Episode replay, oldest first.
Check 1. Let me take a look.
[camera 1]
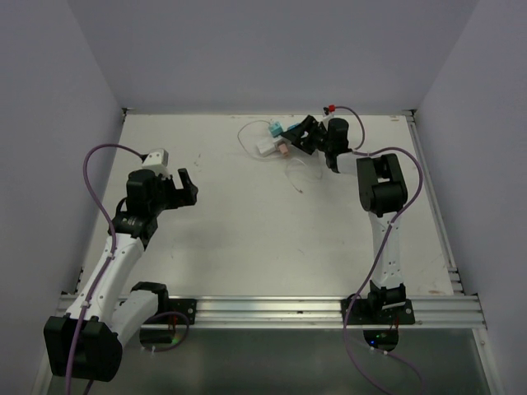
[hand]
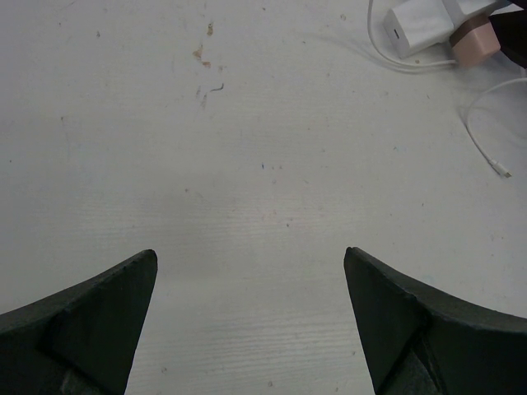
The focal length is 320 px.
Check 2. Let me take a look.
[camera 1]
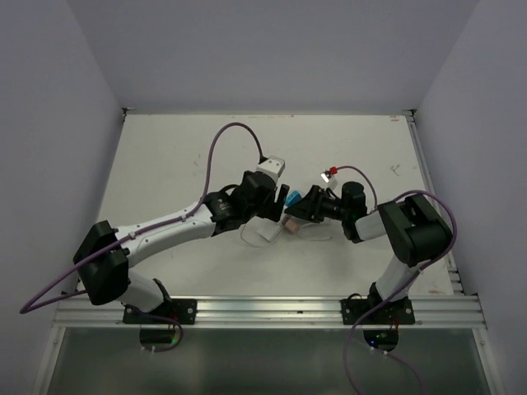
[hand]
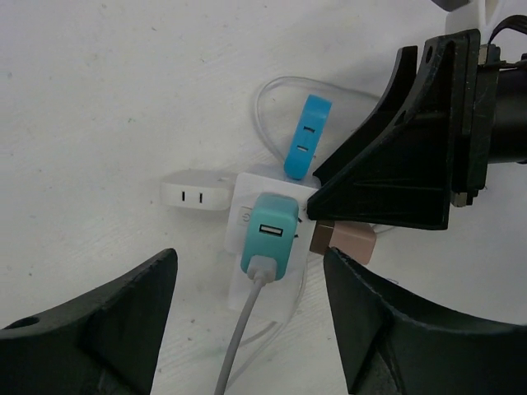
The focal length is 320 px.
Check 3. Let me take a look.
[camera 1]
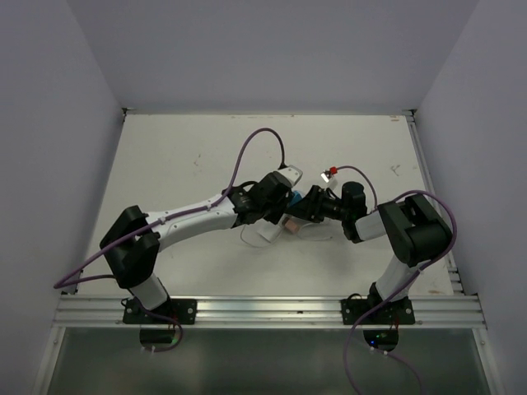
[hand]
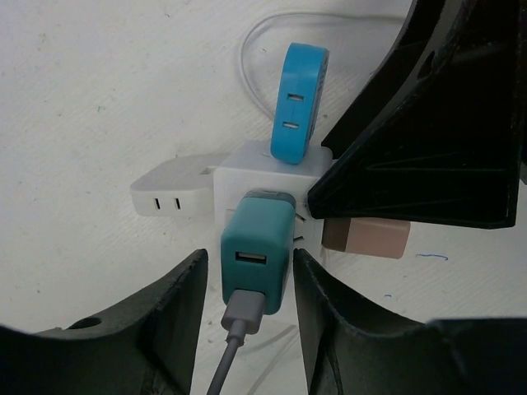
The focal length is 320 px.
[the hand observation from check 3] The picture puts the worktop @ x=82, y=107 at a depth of 246 millimeters.
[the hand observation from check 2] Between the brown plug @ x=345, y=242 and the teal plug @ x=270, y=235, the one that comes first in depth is the teal plug.
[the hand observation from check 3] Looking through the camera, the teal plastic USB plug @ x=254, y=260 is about 125 millimeters away.
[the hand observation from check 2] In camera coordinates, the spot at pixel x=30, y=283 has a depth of 272 millimeters.
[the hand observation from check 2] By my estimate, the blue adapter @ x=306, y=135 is 203 millimeters from the camera.
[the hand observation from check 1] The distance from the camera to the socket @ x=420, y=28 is 367 millimeters.
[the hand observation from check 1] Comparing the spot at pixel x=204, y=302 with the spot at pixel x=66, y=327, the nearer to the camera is the spot at pixel x=66, y=327.
